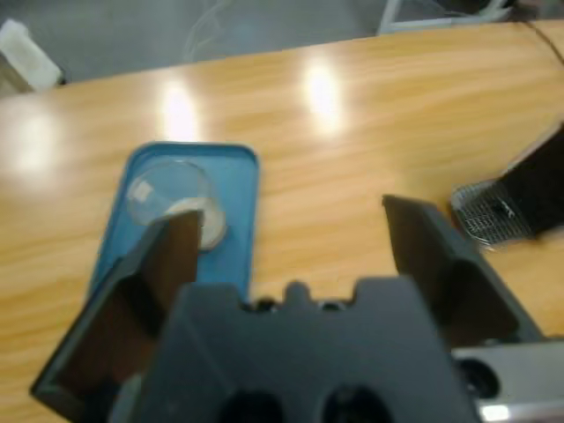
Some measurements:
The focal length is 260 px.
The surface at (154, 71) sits 0.412 m from the camera.
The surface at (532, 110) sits 0.379 m from the camera.
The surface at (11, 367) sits 0.254 m from the camera.
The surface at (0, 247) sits 0.301 m from the camera.
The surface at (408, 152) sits 0.350 m from the camera.
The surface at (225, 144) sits 0.343 m from the camera.
